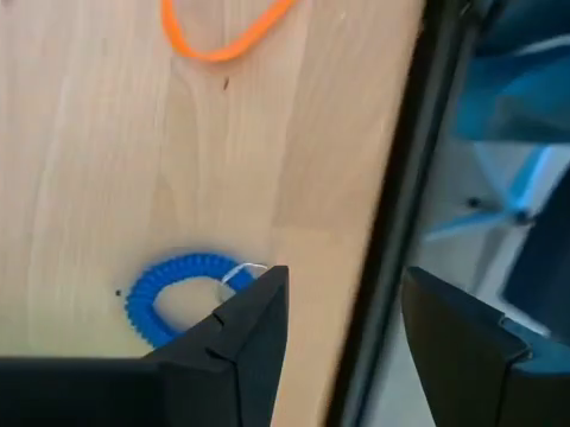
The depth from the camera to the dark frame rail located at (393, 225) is 17.8 centimeters.
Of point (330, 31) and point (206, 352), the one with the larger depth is point (330, 31).
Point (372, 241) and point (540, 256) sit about 67.3 centimeters from each other.
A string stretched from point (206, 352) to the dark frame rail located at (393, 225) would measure 13.4 centimeters.
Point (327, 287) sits 17.9 centimeters from the camera.
